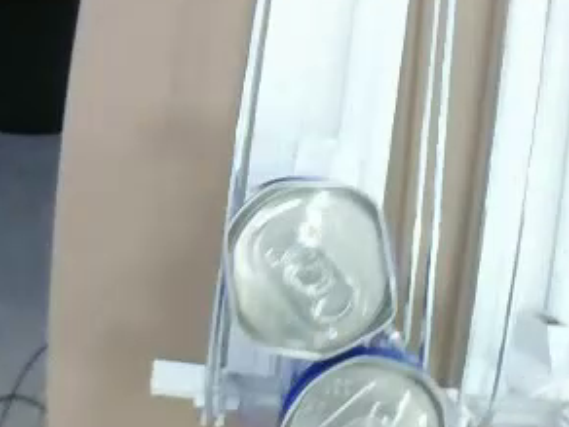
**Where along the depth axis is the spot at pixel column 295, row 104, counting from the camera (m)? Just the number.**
0.335

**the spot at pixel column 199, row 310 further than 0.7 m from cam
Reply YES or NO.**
NO

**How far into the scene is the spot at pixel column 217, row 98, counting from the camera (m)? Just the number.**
0.339

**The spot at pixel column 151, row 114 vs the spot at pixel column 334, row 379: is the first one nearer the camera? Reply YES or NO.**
NO

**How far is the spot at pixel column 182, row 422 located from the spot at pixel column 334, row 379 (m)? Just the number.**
0.168

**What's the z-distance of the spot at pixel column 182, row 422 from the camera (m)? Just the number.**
0.343

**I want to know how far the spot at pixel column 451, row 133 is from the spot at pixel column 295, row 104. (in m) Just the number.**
0.077

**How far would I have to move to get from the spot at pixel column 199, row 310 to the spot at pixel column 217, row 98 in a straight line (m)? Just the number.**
0.103

